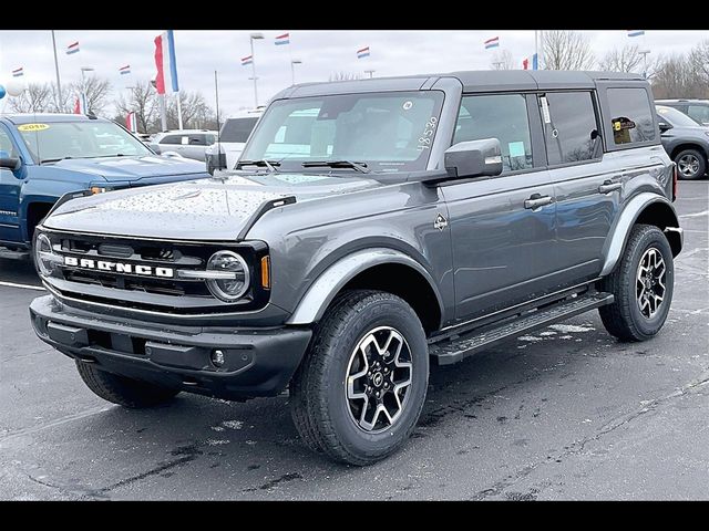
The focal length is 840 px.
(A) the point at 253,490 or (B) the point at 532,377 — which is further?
(B) the point at 532,377

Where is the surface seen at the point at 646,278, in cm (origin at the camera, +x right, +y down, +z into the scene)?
(212, 9, 611)

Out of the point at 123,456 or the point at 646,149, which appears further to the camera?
the point at 646,149

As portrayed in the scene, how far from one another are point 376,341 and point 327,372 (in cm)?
38

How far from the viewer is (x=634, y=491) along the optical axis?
11.8 ft

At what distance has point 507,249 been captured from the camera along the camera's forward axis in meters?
4.82

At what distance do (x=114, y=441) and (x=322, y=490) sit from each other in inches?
52.7

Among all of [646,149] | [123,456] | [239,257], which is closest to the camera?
[239,257]

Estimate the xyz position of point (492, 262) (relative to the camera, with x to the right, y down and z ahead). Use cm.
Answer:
(77, -2, 472)

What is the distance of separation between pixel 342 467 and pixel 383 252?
104cm

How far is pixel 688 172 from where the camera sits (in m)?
19.0

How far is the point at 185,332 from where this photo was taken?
3703 millimetres

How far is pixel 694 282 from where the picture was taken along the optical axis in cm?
821

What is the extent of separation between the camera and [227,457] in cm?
420

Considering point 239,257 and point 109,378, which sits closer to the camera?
point 239,257

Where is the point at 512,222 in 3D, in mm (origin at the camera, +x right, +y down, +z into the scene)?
(908, -245, 4840)

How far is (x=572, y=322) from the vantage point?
270 inches

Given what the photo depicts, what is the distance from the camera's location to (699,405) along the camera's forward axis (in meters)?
4.69

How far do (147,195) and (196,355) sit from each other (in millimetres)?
1172

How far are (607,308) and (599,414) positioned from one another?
1.44 m

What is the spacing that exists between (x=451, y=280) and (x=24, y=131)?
6.88 m

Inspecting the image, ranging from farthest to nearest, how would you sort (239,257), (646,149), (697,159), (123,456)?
(697,159), (646,149), (123,456), (239,257)

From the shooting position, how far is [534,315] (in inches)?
207
